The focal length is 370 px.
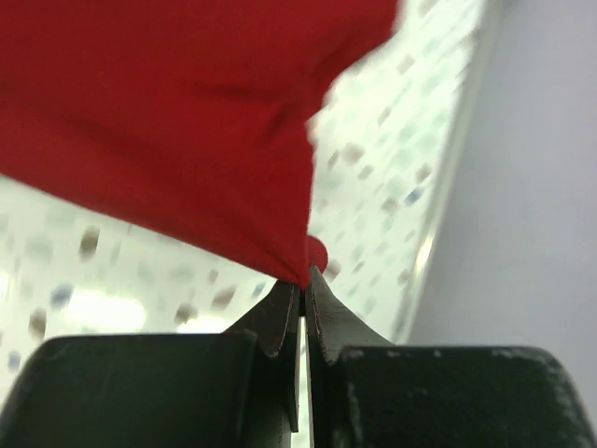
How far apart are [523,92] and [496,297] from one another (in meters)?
0.218

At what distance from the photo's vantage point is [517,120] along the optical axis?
38.1cm

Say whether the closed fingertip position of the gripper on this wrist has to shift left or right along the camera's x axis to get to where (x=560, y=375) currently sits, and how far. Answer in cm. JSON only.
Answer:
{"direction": "right", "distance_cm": 2.4}

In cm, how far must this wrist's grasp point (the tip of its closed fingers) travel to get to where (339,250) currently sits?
22.4

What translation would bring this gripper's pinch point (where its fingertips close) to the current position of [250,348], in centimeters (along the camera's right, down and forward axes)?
(-0.5, -0.5, -10.9)

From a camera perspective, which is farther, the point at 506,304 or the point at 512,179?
the point at 512,179

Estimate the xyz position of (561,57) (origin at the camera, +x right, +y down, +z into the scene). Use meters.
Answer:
(0.250, -0.169, 0.355)

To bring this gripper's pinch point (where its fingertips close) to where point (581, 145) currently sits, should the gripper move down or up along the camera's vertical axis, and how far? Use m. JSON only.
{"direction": "up", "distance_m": 0.091}

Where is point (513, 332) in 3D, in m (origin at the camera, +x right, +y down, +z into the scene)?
(0.183, 0.091, 0.321)

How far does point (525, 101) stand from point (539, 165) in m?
0.082

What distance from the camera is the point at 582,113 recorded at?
32.0cm

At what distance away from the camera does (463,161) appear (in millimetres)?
436

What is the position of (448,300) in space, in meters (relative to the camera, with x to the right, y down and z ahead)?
(0.154, 0.076, 0.395)

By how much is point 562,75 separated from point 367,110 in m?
0.187

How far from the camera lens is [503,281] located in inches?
13.54

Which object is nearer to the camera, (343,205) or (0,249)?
(0,249)

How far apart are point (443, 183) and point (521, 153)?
88 mm

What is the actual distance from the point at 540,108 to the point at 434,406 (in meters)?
0.420

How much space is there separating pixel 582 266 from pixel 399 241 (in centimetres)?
16.1

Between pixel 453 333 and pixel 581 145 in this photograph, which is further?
pixel 453 333

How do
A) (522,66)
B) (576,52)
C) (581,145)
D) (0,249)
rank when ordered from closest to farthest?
(0,249) → (581,145) → (576,52) → (522,66)

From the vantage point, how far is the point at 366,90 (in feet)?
1.250

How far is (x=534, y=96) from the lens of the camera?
0.370 meters

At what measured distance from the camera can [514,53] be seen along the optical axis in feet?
1.356

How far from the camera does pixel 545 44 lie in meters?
0.376

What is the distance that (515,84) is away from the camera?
398 millimetres

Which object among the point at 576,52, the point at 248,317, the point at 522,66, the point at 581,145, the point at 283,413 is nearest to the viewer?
the point at 283,413
